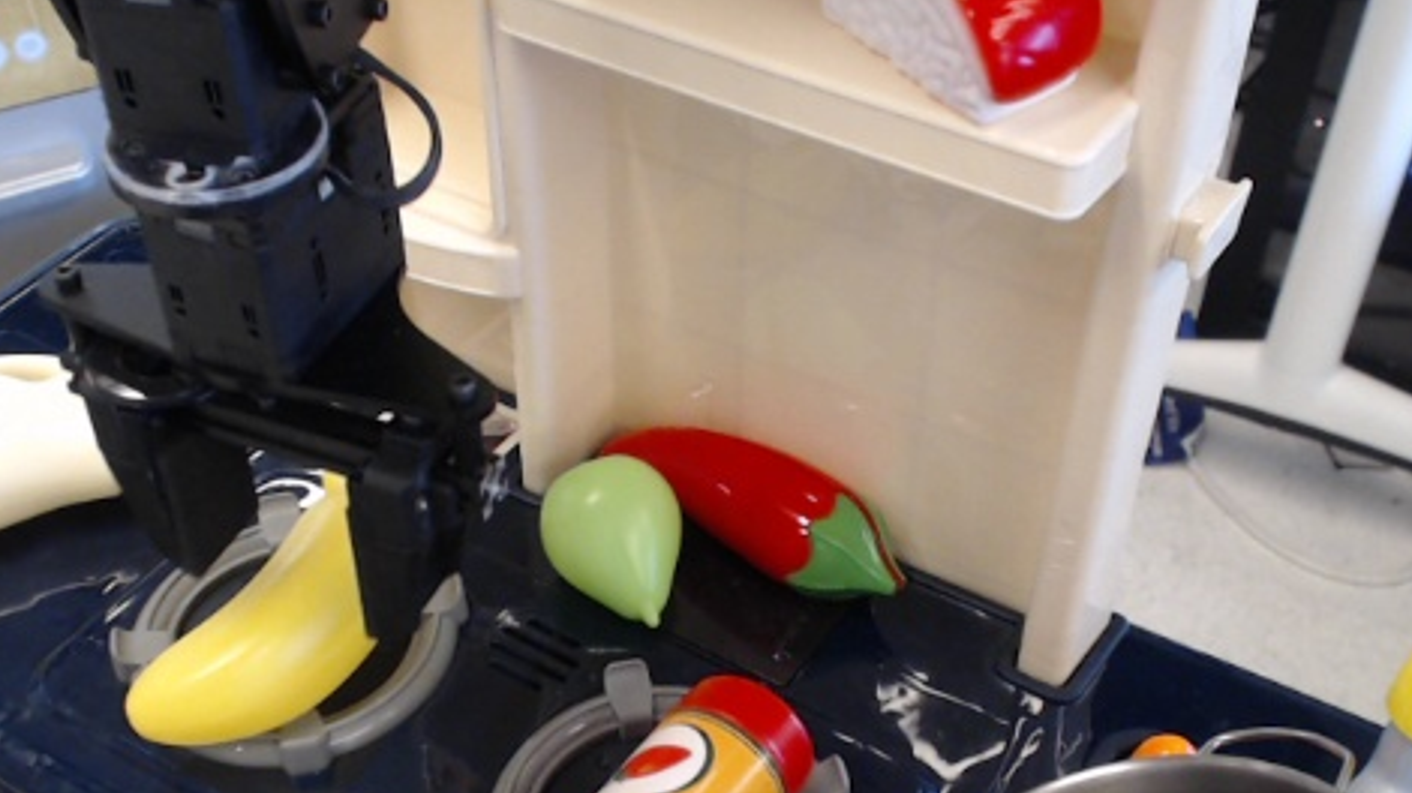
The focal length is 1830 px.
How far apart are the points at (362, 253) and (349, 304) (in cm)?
1.0
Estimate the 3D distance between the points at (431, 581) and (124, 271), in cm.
9.0
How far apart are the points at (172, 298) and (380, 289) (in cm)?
4.3
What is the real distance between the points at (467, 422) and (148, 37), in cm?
8.7
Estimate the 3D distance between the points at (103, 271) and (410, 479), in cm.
8.3
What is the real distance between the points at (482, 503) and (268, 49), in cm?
9.4
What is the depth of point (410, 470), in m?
0.354
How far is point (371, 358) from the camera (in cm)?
35.5
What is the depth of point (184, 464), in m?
0.393
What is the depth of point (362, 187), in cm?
35.3
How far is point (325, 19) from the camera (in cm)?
31.5
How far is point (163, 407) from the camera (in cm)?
38.0
